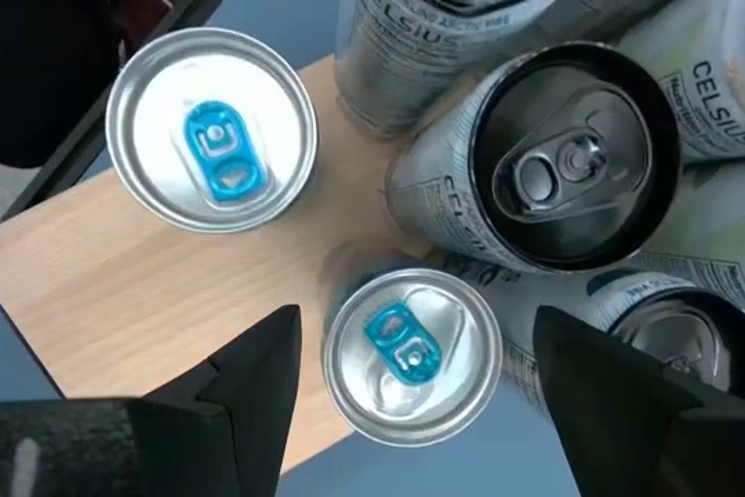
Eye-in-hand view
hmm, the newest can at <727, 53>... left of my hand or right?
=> right
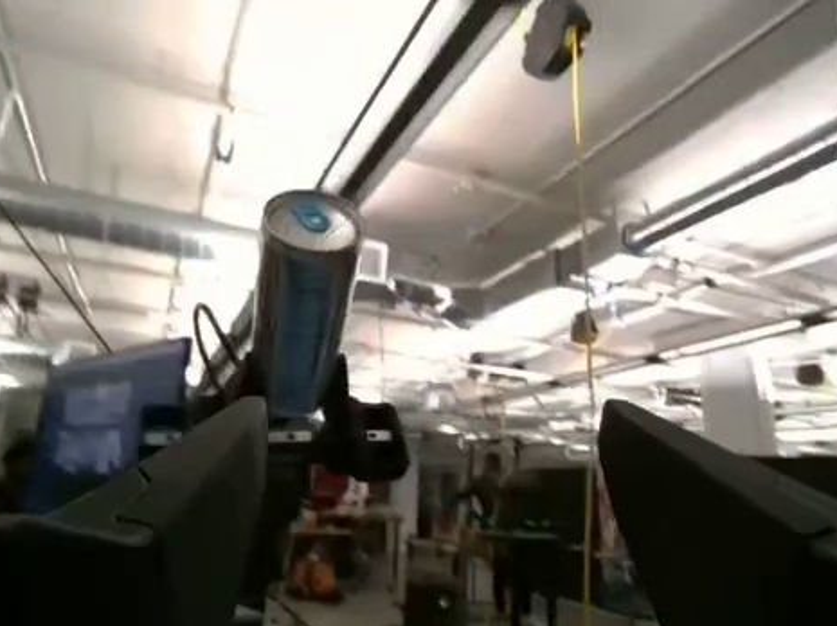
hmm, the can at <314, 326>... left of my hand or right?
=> left
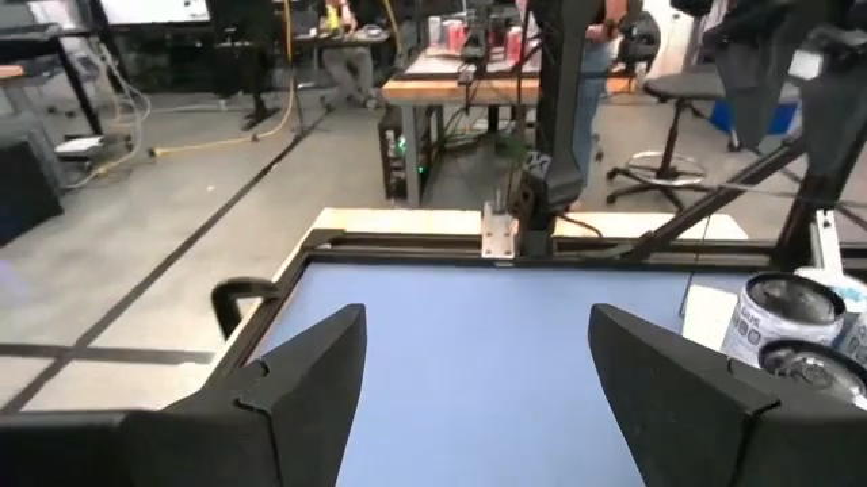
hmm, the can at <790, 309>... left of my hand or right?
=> right
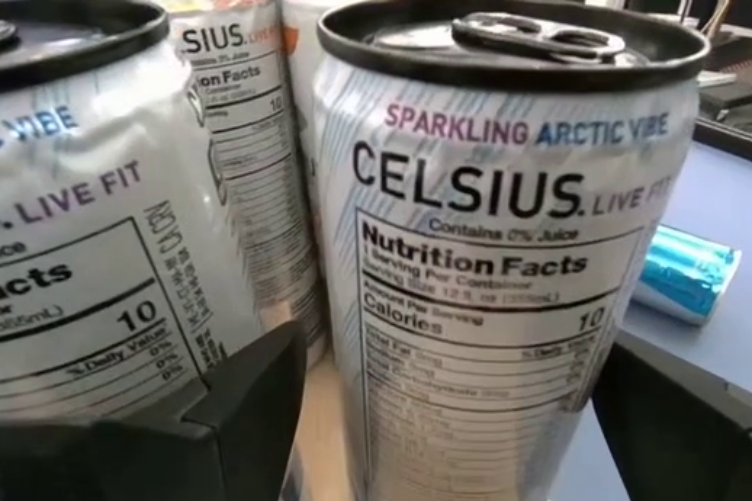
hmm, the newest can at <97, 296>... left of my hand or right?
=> left
